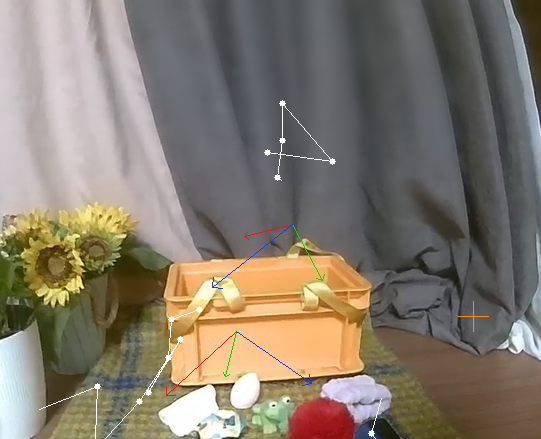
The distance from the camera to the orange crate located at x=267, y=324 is 58.5 centimetres.
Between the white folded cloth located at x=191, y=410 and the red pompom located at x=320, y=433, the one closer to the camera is the red pompom.
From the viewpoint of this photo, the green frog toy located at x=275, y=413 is 47.2 centimetres away.
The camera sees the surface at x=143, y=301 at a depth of 80.1 centimetres.
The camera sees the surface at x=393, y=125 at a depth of 72.9 centimetres.
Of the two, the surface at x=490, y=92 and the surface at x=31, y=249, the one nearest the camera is the surface at x=31, y=249.
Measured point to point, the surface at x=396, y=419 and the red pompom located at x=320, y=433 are 15.3 centimetres apart.
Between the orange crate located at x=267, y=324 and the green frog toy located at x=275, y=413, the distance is 14.0 centimetres.
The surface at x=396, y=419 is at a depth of 50.5 centimetres.
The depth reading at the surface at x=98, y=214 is 65.1 centimetres.
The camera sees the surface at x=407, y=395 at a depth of 55.7 centimetres.
